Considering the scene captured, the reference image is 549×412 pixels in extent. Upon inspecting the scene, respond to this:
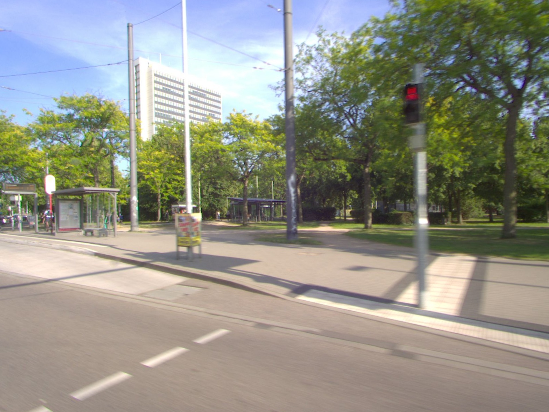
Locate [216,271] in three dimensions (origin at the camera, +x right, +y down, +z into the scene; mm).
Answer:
(-1314, 1431, 7764)

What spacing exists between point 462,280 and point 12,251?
1591cm

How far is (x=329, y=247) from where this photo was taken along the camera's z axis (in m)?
12.6

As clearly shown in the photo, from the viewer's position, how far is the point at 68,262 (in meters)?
10.6

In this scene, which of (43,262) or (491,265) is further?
(43,262)

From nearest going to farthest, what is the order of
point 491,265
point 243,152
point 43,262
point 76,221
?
point 491,265 < point 43,262 < point 76,221 < point 243,152

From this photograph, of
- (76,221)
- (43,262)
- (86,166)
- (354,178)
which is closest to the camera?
(43,262)

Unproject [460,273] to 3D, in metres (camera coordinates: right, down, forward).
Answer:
(3.98, 1.39, 7.16)

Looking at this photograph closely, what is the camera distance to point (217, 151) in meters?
34.5

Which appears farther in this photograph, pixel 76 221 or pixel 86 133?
pixel 86 133

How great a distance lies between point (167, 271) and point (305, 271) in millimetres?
3415

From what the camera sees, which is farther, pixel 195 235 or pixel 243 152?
pixel 243 152

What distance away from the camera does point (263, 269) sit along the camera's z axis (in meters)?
7.99

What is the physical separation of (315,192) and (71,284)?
49.8 meters

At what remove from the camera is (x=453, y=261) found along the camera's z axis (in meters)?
8.63

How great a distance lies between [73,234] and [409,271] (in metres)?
19.7

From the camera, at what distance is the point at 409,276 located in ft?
23.3

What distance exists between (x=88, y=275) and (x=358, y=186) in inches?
1690

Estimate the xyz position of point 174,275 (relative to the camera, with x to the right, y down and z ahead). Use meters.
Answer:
(-2.36, 1.58, 8.14)

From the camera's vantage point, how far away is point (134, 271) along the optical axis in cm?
891

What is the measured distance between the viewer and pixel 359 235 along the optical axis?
17.8m

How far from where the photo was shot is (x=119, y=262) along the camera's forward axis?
33.9 ft

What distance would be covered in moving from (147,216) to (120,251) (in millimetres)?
54125
